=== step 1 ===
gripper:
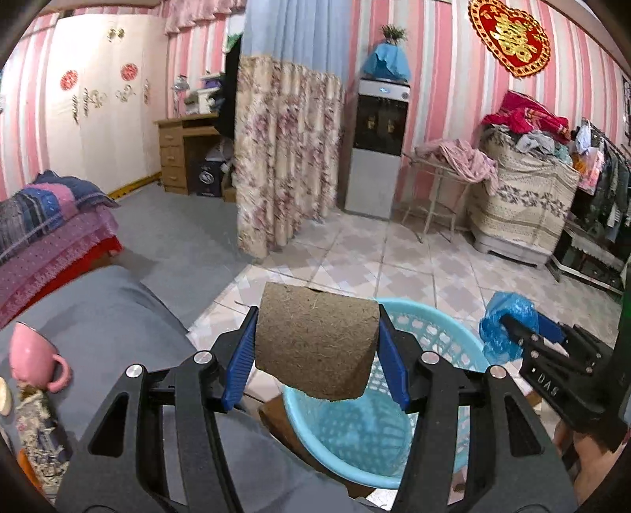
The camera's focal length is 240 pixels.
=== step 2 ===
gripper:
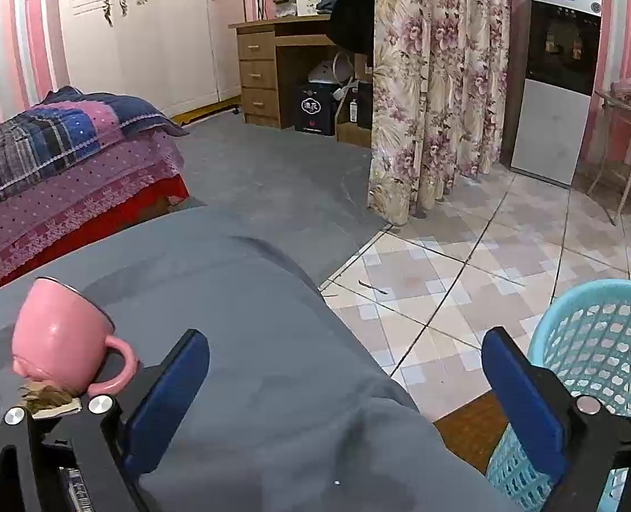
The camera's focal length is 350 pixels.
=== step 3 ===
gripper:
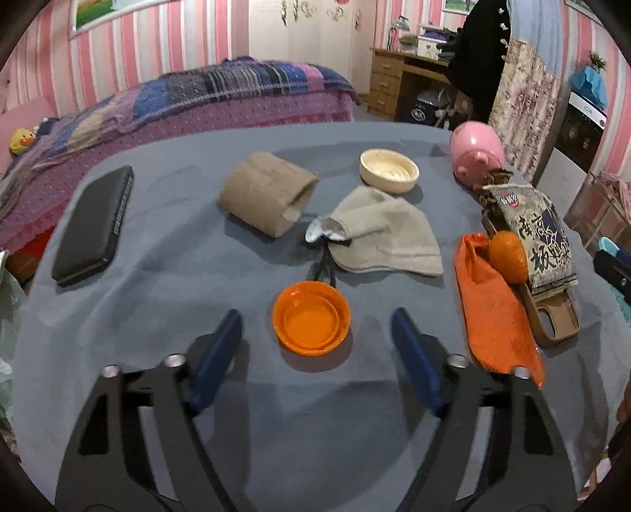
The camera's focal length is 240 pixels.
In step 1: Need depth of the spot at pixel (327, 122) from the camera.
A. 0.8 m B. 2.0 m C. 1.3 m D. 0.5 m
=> C. 1.3 m
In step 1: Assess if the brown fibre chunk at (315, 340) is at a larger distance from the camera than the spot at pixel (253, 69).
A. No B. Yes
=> A. No
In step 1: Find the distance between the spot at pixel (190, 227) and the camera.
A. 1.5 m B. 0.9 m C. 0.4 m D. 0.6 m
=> A. 1.5 m
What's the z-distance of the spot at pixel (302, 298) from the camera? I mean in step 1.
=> 0.1 m
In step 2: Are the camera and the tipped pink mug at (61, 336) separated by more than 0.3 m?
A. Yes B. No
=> B. No
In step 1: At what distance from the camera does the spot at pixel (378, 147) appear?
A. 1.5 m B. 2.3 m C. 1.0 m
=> A. 1.5 m
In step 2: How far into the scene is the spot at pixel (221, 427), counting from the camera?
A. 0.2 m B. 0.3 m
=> A. 0.2 m
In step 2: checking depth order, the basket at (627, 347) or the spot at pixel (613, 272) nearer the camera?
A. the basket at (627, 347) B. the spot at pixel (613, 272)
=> A. the basket at (627, 347)
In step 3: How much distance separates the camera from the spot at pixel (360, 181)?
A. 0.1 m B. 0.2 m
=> B. 0.2 m
